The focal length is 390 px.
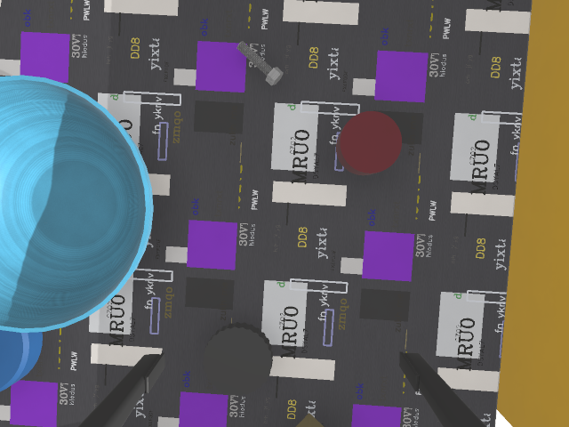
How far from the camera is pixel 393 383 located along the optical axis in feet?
1.104

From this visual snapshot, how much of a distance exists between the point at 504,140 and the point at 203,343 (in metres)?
0.307

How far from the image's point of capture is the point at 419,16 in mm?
322

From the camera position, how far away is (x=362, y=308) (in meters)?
0.335

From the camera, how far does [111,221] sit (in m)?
0.335

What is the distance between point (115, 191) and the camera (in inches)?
13.12

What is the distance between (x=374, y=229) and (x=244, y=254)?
4.45 inches

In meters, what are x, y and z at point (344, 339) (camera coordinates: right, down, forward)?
(0.052, 0.108, 0.336)

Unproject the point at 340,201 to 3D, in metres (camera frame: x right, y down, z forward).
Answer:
(0.048, -0.010, 0.331)

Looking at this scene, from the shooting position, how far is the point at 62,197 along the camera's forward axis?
336mm

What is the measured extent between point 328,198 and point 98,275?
199mm

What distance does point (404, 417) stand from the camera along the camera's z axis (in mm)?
337

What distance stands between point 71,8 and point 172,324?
0.920 feet

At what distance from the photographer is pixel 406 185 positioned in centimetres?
32.9
